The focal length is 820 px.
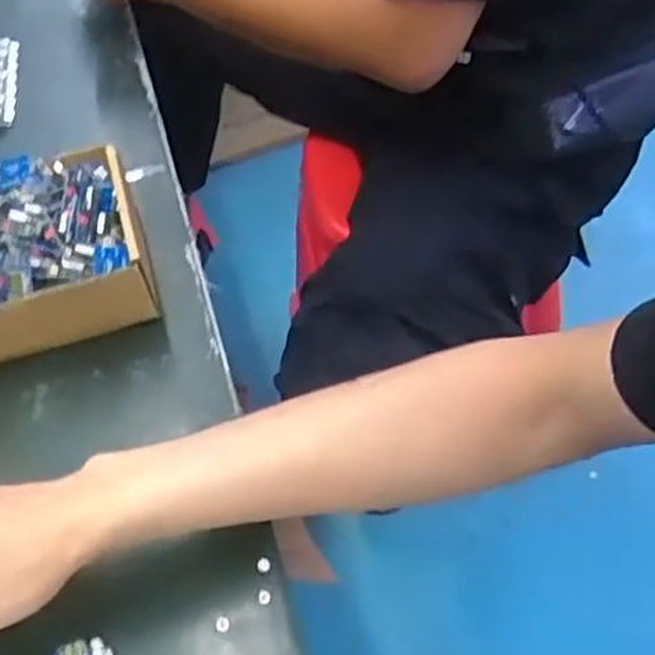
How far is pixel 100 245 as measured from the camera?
52.3cm

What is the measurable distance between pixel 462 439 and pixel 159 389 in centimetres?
19.4

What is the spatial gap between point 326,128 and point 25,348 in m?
0.667

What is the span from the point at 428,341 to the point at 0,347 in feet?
1.118

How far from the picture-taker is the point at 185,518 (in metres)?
0.384

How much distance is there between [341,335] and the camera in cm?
71.9

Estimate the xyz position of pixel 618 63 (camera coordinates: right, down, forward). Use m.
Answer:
(0.268, -0.245, 0.795)

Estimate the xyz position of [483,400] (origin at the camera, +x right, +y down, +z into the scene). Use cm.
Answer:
(7.3, 3.5, 39.8)

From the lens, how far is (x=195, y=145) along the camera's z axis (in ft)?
4.181

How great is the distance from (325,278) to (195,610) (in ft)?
1.389

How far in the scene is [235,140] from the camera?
1.847m

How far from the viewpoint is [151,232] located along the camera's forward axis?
0.582m

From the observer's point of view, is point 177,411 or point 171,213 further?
point 171,213

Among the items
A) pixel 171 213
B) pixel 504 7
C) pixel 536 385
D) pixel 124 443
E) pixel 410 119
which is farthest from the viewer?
pixel 410 119

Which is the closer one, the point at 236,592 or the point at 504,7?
the point at 236,592

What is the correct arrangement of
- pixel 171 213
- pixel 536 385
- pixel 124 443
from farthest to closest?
pixel 171 213
pixel 124 443
pixel 536 385

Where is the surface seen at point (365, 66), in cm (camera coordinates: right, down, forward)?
(3.2, -23.0, 73.3)

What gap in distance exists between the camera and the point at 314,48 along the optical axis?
736 mm

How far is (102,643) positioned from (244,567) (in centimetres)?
7.9

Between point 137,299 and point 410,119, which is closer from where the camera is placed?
point 137,299

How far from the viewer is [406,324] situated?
0.695m

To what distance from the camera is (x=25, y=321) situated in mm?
493

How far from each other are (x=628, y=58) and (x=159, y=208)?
1.557 ft
